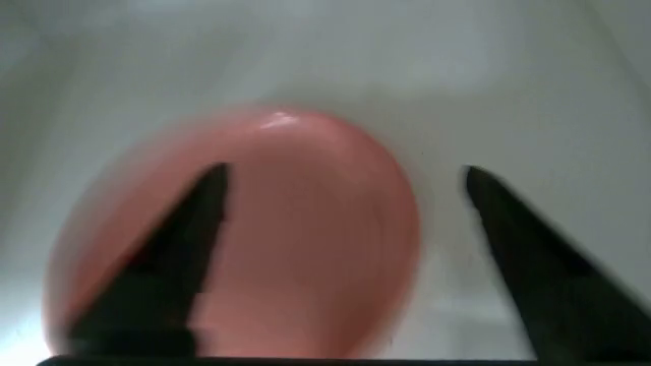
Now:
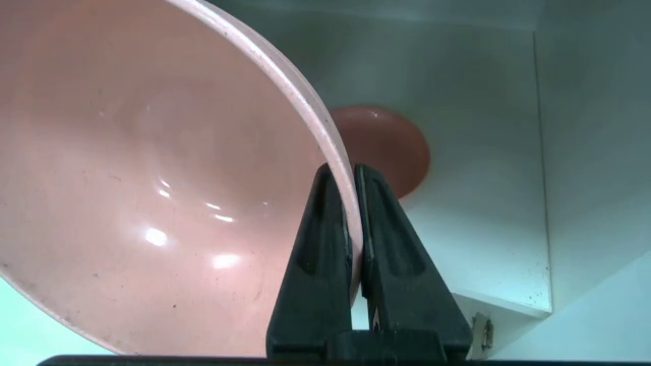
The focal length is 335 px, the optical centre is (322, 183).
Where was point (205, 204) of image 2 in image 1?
out of view
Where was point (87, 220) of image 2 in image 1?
out of view
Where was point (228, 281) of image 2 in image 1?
out of view
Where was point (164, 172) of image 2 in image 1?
out of view
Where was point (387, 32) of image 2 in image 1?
out of view
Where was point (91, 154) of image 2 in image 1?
out of view
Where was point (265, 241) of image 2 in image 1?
out of view
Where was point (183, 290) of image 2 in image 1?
out of view
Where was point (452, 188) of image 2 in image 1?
[453, 233]
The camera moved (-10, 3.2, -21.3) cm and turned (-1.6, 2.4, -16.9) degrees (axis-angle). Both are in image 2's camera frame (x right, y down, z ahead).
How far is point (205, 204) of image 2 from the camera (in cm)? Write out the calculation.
Match in image 1: out of view, so can't triangulate
Depth by eye ~ 16.9 cm
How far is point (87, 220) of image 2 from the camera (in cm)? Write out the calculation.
Match in image 1: out of view, so can't triangulate
Depth by eye ~ 15.9 cm
